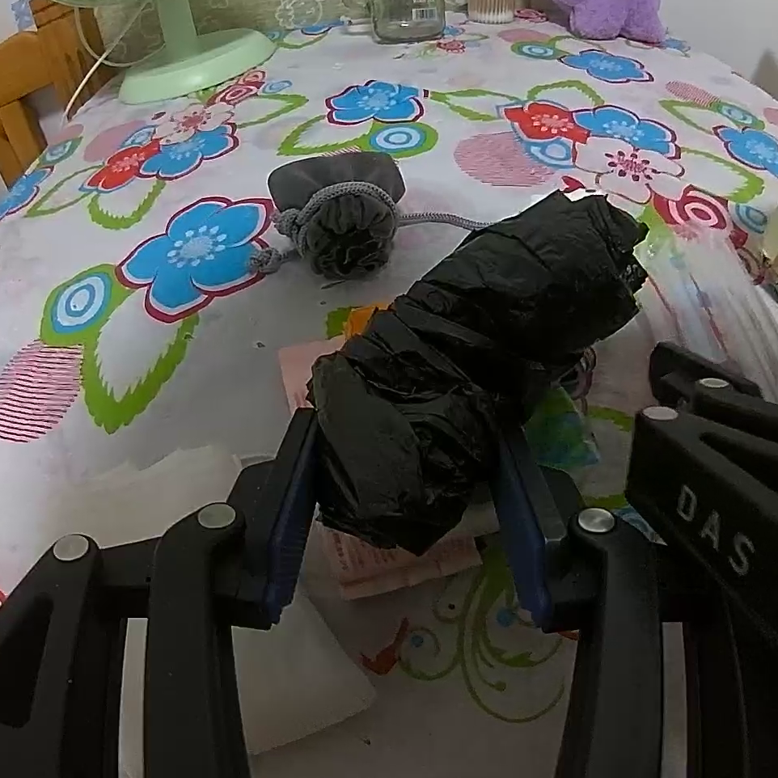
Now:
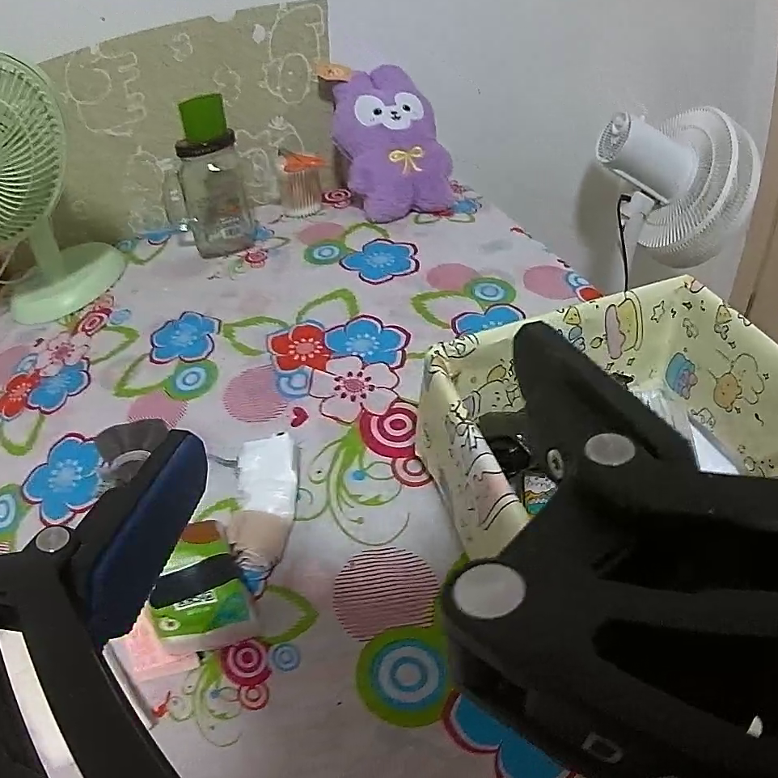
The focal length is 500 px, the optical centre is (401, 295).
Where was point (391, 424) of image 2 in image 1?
[692, 211]
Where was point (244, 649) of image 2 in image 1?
hidden
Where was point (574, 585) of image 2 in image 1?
on the gripper
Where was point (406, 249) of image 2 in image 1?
[630, 62]
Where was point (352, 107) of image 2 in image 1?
out of view
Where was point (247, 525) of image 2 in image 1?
hidden
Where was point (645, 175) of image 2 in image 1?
out of view
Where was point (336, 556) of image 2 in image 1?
hidden
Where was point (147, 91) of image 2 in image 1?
out of view
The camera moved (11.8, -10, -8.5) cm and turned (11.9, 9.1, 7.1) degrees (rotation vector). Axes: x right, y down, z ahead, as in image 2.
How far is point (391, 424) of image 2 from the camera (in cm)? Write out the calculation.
In image 1: (692, 211)
Lens distortion: too large to triangulate
Depth by eye ≈ 34.0 cm
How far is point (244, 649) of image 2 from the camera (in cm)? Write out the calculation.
In image 1: hidden, so can't triangulate
Depth by eye ≈ 20.4 cm
